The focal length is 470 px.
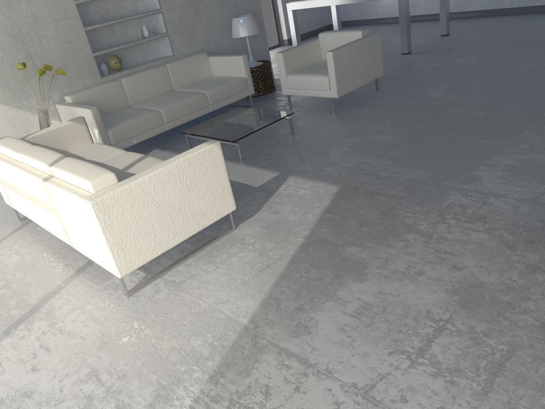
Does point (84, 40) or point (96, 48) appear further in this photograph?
point (96, 48)

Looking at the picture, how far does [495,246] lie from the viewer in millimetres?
2290

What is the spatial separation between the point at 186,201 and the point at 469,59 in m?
4.39

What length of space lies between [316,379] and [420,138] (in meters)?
2.45

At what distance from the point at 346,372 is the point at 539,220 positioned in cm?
138

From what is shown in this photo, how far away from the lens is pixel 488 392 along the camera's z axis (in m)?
1.59

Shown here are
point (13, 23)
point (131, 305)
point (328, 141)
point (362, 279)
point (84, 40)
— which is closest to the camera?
point (362, 279)

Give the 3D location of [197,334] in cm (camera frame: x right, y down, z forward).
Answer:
(-34, 59, 213)

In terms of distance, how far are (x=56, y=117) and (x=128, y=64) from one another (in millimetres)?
1083

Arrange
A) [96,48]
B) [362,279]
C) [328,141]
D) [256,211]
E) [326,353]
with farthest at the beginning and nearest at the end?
[96,48]
[328,141]
[256,211]
[362,279]
[326,353]

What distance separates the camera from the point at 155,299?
2435 millimetres

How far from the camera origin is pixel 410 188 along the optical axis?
2.98 metres

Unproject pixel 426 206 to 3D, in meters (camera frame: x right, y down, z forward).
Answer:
(0.89, 0.01, 2.75)

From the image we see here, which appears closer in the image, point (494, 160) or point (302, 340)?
point (302, 340)

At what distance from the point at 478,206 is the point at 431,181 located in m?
0.43

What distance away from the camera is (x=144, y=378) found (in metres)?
1.95

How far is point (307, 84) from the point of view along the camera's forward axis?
185 inches

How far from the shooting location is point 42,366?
7.01 feet

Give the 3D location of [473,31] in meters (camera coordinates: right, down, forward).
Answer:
(2.93, -2.52, 6.88)

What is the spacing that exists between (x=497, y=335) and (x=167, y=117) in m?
3.65

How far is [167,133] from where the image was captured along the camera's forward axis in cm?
514

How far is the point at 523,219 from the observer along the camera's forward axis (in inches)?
96.3

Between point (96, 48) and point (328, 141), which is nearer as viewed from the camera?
point (328, 141)
